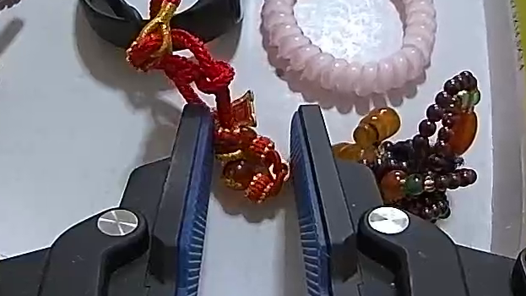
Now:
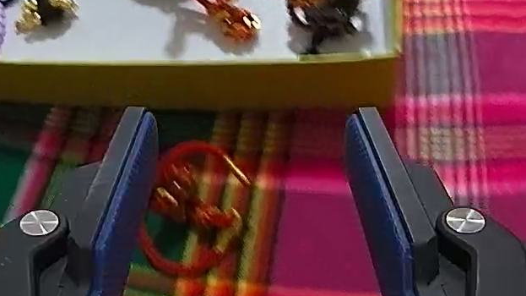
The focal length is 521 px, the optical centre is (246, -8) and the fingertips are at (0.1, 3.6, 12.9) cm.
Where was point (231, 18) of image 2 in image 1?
[244, 159]
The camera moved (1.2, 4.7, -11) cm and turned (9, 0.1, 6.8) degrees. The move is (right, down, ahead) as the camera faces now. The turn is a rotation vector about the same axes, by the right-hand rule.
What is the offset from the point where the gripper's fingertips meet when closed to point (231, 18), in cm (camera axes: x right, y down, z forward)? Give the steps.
Match in image 1: (244, 159)
Lens distortion: small
Corrected for the turn = (244, 159) rotated by (-9, -0.1, -6.8) degrees = (269, 254)
Parallax in y = 254 - 18 = 236 px
Pixels from centre = 254 - (-8) = 262 px
Depth = (focal length * move down - pixels from centre * move ahead) / parallax = (521 * 4.7 - 262 * (-11)) / 236 = (2448.7 - (-2882)) / 236 = 5330.7 / 236 = 22.6 cm
Right of the camera = (x - centre x) * depth / focal length = (231 - 246) * 22.6 / 521 = -0.7 cm
Down from the camera = (y - centre y) * depth / focal length = (18 - (-8)) * 22.6 / 521 = 1.1 cm
Offset = (right, down, depth) - fingertips = (-0.7, 1.1, 22.6) - (0.1, 3.6, 12.9) = (-0.8, -2.5, 9.7) cm
Would the fingertips close on that exact spot? no
